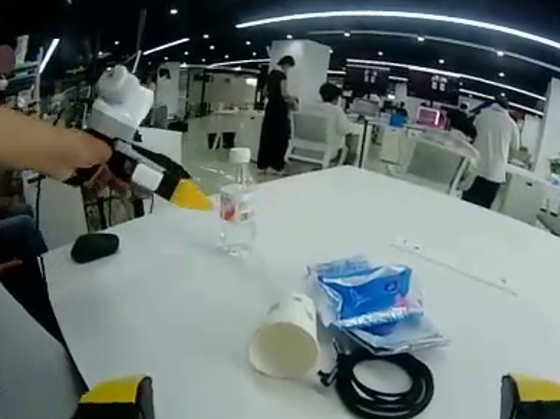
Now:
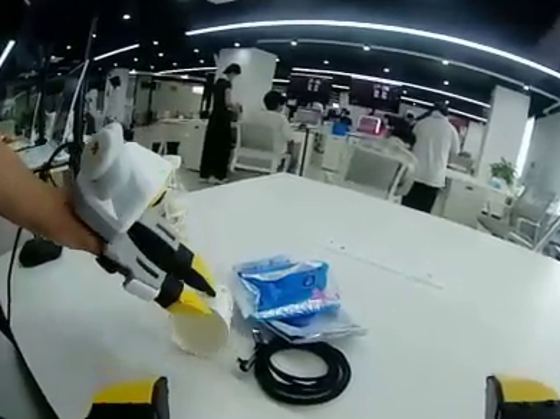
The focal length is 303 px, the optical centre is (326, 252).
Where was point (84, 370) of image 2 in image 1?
hidden
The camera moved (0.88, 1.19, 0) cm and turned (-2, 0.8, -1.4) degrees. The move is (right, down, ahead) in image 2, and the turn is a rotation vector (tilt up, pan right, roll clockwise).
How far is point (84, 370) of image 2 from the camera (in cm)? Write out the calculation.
In image 1: hidden, so can't triangulate
Depth ≈ 21.5 cm
